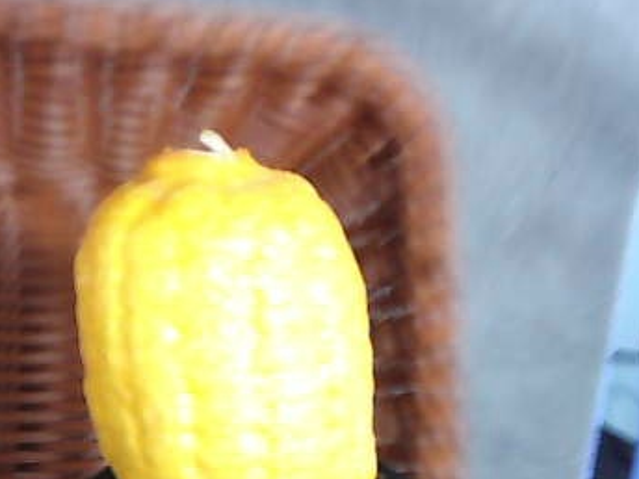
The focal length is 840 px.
**Question:** i need the depth for the spot at (93, 372)
**Answer:** 11.2 cm

**Question:** What is the distance between the camera and the spot at (182, 210)?
**Answer:** 10.9 cm

**Question:** What's the camera depth reading for the spot at (333, 227)?
**Answer:** 11.8 cm

**Question:** What's the z-distance of the spot at (207, 186) from the camera?
**Answer:** 11.3 cm

